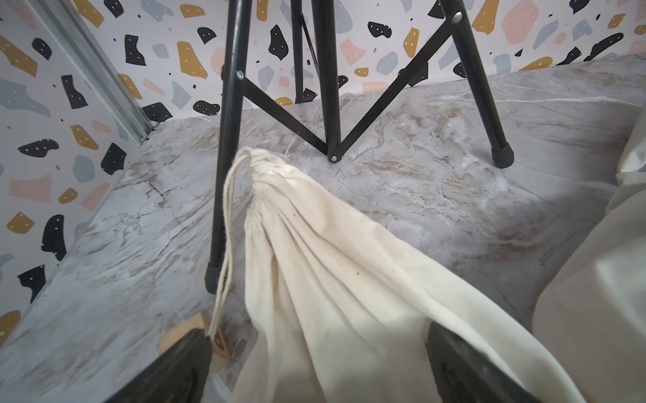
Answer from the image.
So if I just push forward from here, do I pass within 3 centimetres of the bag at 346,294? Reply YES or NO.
YES
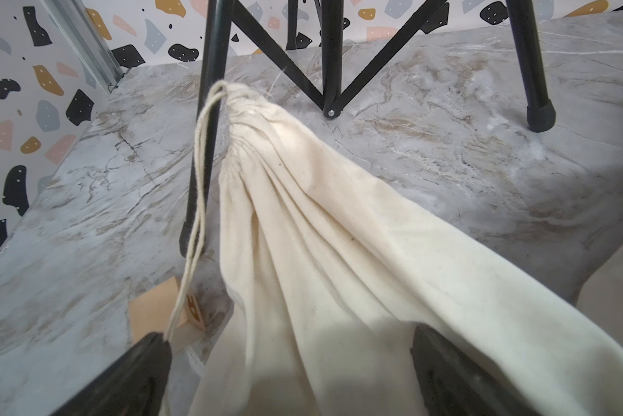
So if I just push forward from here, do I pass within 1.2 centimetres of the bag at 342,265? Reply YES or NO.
NO
